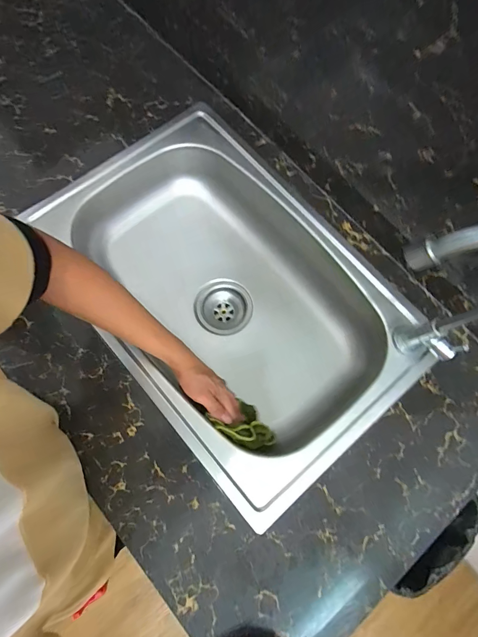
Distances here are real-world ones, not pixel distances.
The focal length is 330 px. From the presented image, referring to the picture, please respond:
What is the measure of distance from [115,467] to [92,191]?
0.456m

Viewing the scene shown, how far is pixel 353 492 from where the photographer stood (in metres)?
0.454

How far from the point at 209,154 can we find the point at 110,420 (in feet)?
1.589

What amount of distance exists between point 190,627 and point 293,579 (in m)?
0.143

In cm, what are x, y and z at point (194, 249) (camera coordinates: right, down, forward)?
(-9.2, -13.6, 66.5)

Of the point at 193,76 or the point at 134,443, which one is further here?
the point at 193,76

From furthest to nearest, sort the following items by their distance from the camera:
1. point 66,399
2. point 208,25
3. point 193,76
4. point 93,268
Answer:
point 193,76, point 208,25, point 66,399, point 93,268

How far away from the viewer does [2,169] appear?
0.581 meters

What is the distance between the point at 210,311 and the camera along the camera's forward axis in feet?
2.181

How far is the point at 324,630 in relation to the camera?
39.4 centimetres

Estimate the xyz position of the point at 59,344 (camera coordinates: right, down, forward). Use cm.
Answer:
(-27.2, 4.0, 47.8)

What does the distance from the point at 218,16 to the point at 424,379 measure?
25.57 inches

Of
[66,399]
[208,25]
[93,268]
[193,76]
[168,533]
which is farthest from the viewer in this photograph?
[193,76]

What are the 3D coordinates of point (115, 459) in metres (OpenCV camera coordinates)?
(-0.173, 0.198, 0.436)

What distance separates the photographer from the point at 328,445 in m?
0.462

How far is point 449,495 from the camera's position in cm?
46.2

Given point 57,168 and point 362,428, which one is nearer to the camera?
point 362,428

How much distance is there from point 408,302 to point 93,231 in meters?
0.554

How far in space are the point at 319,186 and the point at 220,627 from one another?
0.667 meters

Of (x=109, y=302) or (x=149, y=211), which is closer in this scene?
(x=109, y=302)

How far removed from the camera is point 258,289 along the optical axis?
2.228ft

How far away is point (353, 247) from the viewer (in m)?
0.583

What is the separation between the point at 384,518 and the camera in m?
0.447
